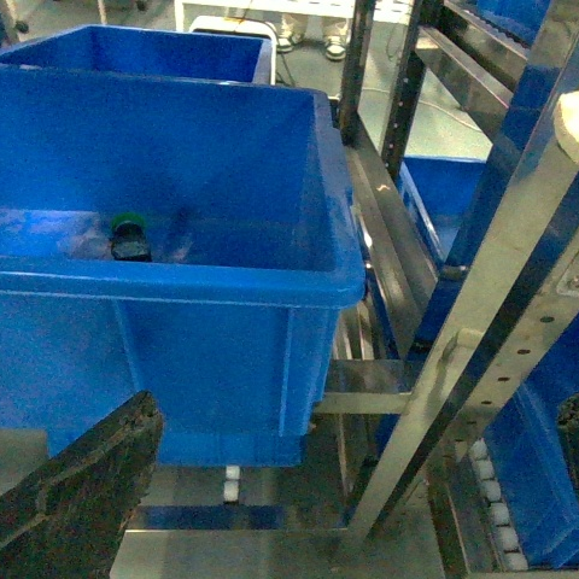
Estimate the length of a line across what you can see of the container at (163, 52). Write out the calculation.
Physical span ≈ 36.3 cm
Endpoints: (24, 42), (270, 61)
Span in the image = sqrt((270 - 24)^2 + (61 - 42)^2) = 247 px
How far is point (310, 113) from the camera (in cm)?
54.3
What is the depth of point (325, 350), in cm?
32.4
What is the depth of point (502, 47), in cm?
65.4
